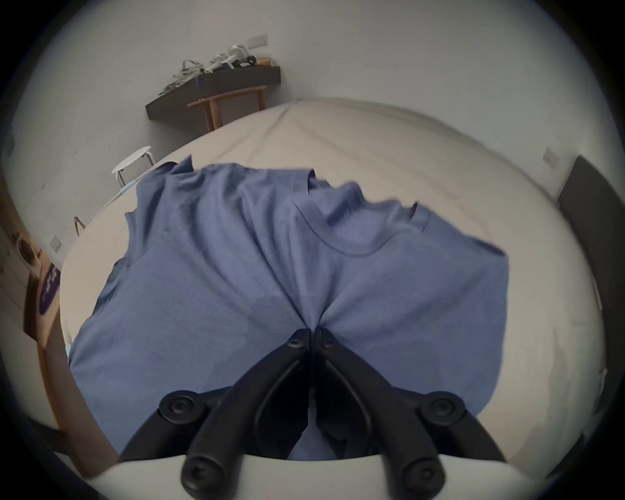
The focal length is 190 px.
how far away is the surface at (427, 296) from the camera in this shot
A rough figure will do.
Estimated at 13cm.
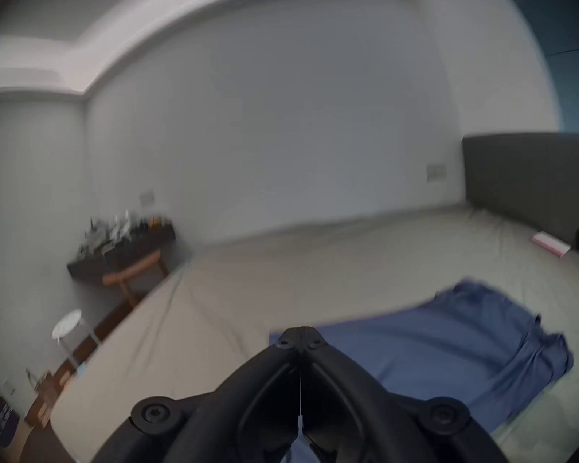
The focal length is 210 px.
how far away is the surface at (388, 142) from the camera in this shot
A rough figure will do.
Estimated at 116cm.
